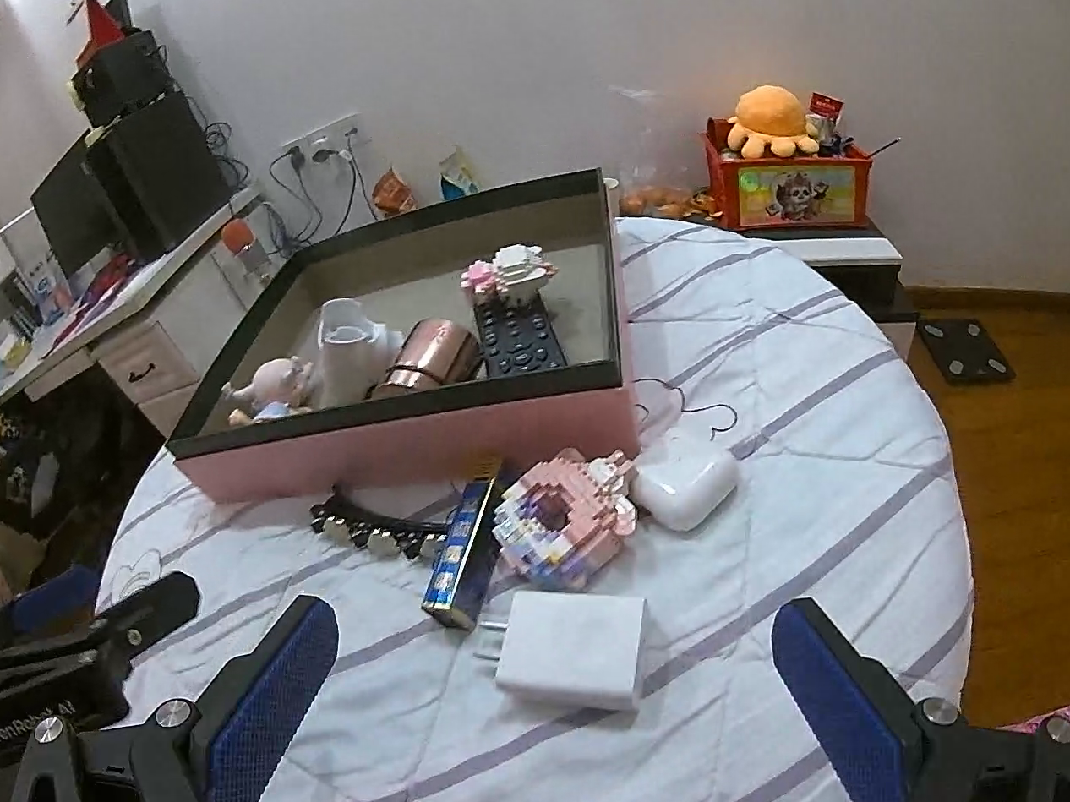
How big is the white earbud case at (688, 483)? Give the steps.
Actual span ≈ 3.8 cm
Edge pixels: (651, 446), (715, 510)
Span in pixels = sqrt((715 - 651)^2 + (510 - 446)^2) = 91 px
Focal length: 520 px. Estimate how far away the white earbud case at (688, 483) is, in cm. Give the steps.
Distance = focal length * actual span / span in pixels = 520 * 3.8 / 91 = 21.7 cm
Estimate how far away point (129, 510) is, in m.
0.324
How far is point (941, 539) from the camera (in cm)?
17.4
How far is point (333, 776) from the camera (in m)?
0.171
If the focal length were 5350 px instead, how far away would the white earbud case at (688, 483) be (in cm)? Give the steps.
Distance = focal length * actual span / span in pixels = 5350 * 3.8 / 91 = 223.4 cm
